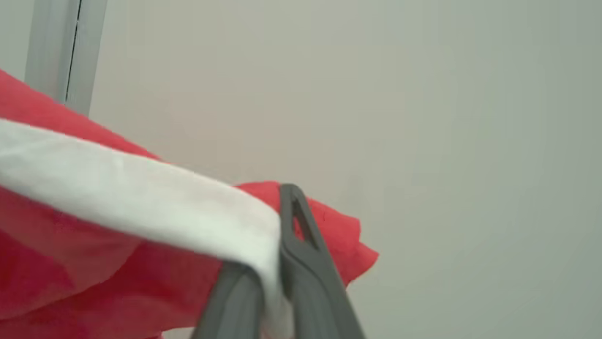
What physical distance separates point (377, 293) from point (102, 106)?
34.0 centimetres

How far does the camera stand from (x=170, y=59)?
1.130 ft

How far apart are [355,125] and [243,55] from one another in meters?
0.127

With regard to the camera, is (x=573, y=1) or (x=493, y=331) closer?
(x=573, y=1)

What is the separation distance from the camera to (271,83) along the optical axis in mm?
349

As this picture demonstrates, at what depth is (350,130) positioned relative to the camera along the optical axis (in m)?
0.355

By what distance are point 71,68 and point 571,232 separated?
521mm

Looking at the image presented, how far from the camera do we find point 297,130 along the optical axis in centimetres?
35.5

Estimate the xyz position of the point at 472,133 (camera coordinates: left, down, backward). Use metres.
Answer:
(-0.159, -0.033, -0.357)

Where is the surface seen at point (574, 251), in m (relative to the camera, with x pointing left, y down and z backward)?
(-0.264, 0.080, -0.373)

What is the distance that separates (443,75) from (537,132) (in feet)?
0.337

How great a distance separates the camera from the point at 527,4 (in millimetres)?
342

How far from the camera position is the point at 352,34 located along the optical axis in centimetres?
34.4

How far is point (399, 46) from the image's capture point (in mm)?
346

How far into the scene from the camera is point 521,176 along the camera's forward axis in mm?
363

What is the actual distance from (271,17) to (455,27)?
0.170 meters

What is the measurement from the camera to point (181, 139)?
35.4cm

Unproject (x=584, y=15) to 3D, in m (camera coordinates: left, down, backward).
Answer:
(-0.255, -0.139, -0.344)

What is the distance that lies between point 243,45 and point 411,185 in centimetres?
21.1
